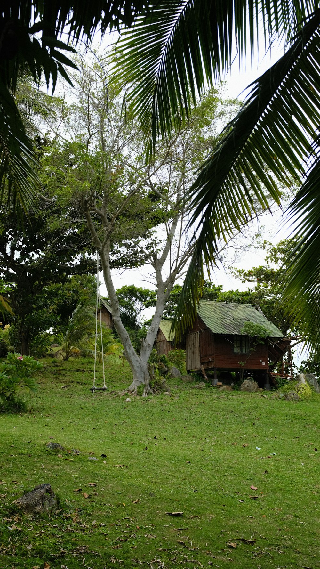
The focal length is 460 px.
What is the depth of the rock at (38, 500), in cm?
421.1
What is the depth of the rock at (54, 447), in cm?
665.2
